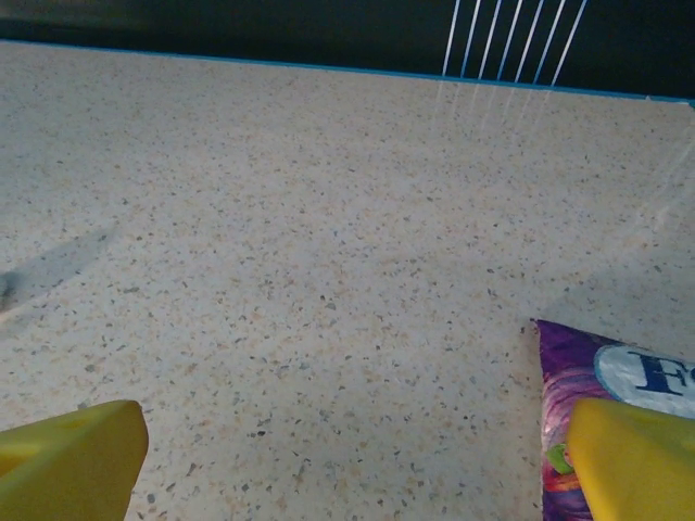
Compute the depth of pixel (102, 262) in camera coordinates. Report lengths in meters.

Close to 0.226 meters.

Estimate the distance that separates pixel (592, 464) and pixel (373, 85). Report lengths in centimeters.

Close to 36.7 centimeters.

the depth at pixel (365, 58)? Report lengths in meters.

I'd say 0.434 meters.

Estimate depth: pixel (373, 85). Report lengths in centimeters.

Looks like 38.8 centimeters.

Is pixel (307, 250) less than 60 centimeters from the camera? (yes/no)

Yes

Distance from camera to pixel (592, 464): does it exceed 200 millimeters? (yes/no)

No

